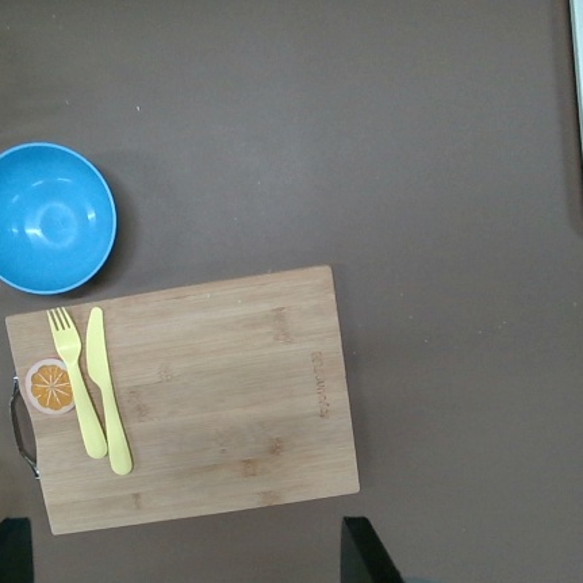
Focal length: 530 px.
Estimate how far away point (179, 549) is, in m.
0.563
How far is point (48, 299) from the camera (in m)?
0.531
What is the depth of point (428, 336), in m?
0.530
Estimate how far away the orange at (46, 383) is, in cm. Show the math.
Actual span: about 5.5 cm
Edge pixels: (42, 361), (53, 414)
Span in the image = sqrt((53 - 42)^2 + (414 - 361)^2) = 54 px
Depth = focal length * actual span / span in the image = 530 * 5.5 / 54 = 54.0 cm
